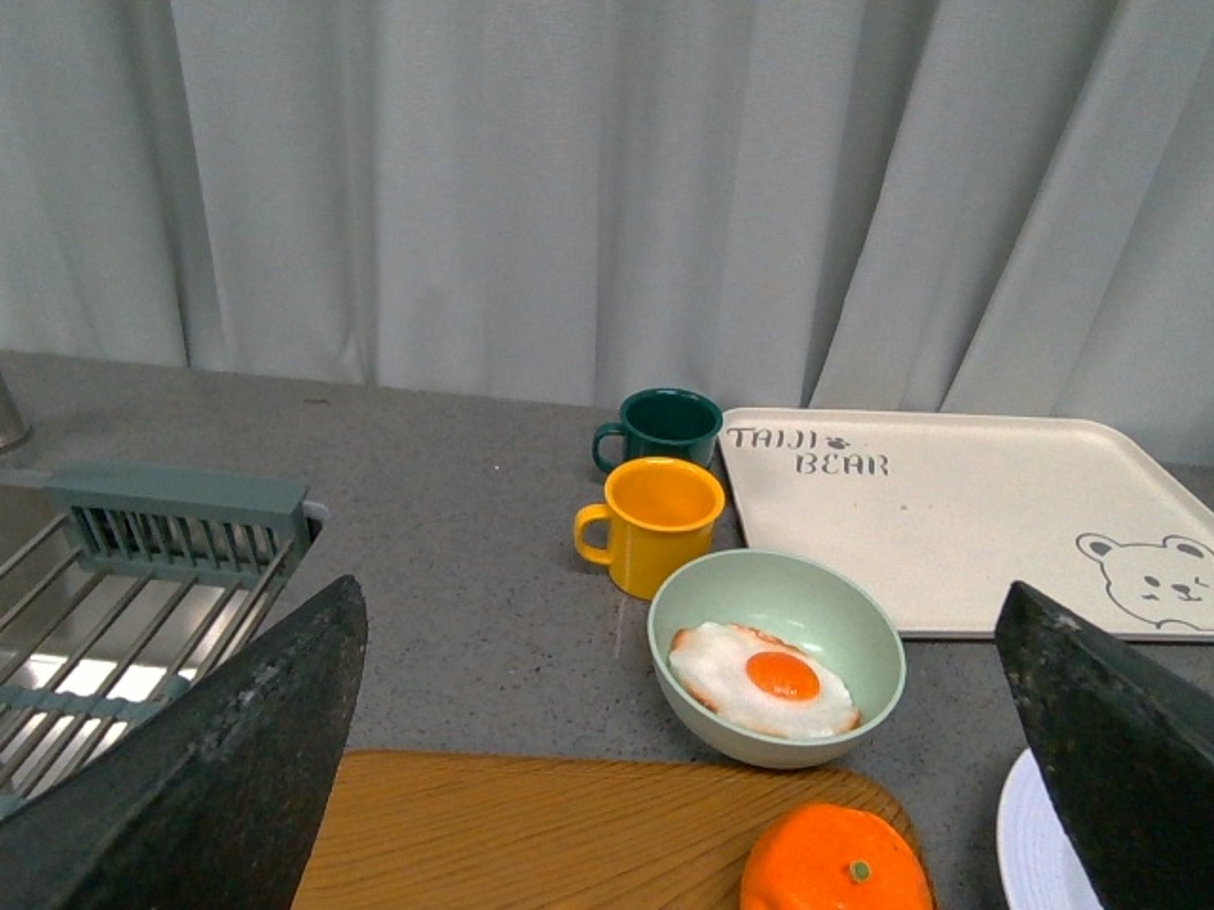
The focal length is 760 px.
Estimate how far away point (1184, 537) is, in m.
0.578
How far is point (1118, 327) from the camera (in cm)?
62.5
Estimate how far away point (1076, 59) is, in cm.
52.4
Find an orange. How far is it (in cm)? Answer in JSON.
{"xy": [827, 854], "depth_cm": 28.8}
